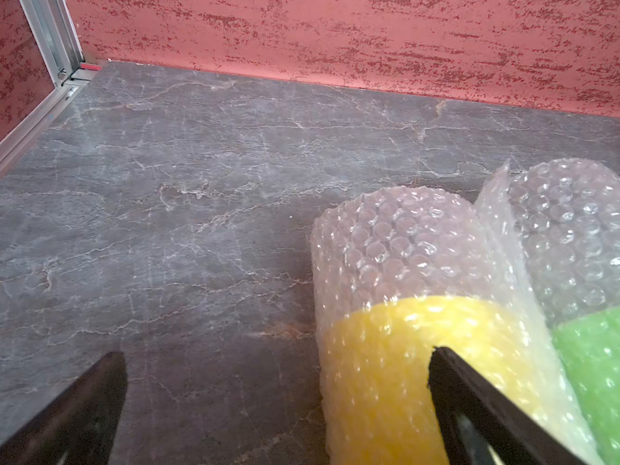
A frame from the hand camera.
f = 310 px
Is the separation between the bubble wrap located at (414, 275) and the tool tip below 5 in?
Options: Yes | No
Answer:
Yes
